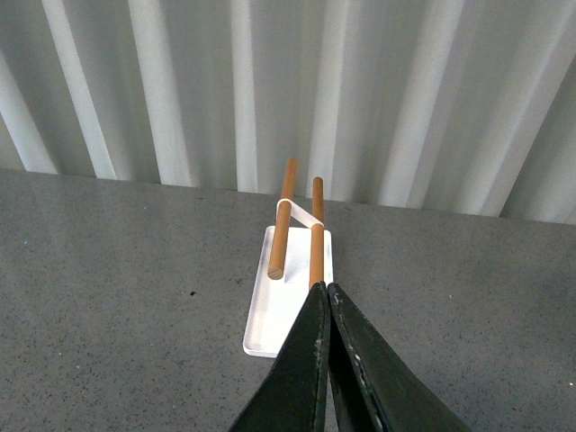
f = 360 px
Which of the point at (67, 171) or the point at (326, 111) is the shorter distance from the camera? point at (326, 111)
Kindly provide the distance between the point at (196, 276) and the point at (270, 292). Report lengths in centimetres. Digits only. 10.9
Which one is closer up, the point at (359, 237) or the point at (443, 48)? point at (443, 48)
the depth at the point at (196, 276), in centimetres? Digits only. 50.8
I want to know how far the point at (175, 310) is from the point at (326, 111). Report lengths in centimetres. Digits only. 39.0
